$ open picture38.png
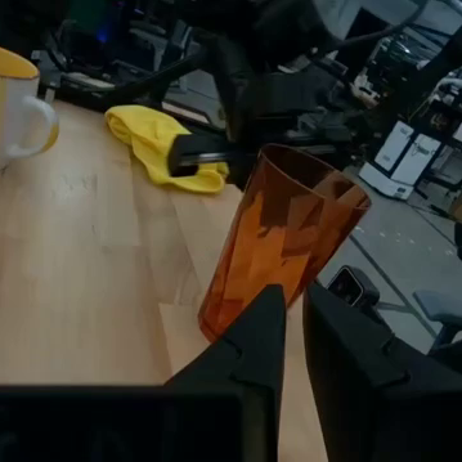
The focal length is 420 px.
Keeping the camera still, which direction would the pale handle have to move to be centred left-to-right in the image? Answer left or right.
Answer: right
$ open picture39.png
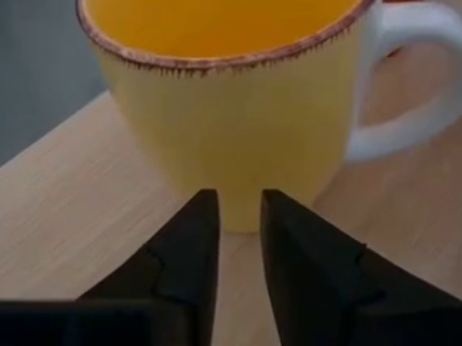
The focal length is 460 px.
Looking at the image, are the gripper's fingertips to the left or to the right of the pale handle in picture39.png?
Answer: left
